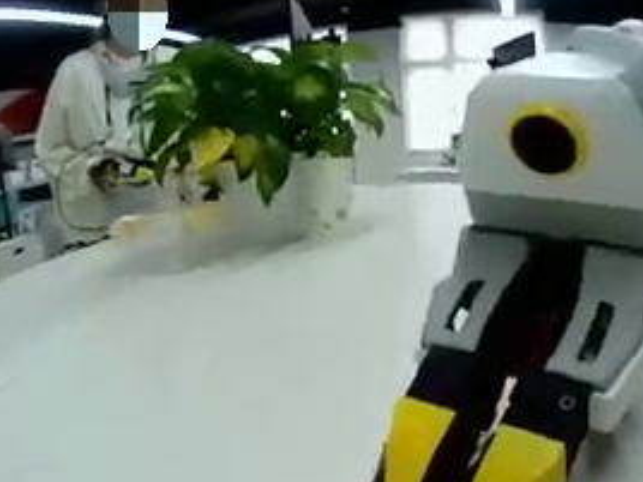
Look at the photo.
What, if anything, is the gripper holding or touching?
Nothing visible

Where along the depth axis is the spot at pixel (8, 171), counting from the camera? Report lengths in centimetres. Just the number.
377.1

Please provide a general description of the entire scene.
The photograph shows an indoor room with a broad white surface, on which green foliage stands in a pale container towards the back. A grey, black and yellow robotic device occupies the right side. A person in light-coloured clothing is visible in the left background, and a bright window appears at the rear.

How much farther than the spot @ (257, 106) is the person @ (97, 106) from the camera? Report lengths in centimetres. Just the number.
70.0

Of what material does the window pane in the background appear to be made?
Glass

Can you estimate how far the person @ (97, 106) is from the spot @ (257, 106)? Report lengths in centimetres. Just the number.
93.4

